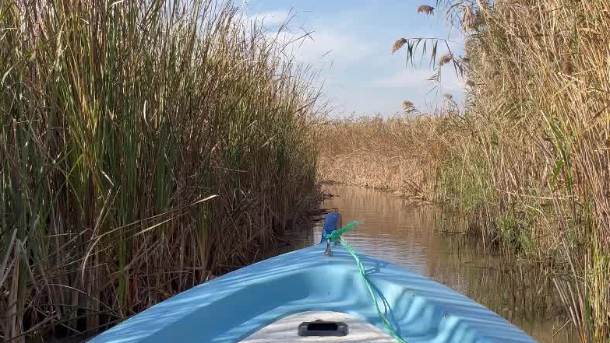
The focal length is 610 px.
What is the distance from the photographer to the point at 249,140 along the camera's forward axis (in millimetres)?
4626

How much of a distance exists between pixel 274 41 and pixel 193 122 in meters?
2.22

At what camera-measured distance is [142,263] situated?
9.83 ft

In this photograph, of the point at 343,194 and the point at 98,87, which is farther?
the point at 343,194

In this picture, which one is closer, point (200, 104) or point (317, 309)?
point (317, 309)

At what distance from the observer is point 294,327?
195cm

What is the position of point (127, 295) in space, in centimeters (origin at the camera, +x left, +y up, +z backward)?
(82, -58, -284)

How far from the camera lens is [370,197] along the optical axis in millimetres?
12081

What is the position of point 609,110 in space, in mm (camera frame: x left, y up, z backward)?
(-1210, 245, -2361)

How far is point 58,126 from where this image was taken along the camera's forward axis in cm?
271

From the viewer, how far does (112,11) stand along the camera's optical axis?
2.80 meters

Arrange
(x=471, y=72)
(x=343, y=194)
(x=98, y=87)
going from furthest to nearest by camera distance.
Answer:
(x=343, y=194) > (x=471, y=72) > (x=98, y=87)

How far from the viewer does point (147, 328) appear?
1750 millimetres

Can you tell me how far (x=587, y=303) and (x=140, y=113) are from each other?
2158 millimetres

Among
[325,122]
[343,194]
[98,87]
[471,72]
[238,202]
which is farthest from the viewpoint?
[343,194]

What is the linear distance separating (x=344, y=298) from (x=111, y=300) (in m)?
1.29

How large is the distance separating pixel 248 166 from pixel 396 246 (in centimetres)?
183

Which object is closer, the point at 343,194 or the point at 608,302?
the point at 608,302

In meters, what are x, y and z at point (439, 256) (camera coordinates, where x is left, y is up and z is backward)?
(-1.17, -0.74, -5.19)

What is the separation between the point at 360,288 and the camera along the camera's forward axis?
7.18ft

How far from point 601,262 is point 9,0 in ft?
8.10

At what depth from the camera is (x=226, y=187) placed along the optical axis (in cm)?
404

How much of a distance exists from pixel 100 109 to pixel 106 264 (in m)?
0.69
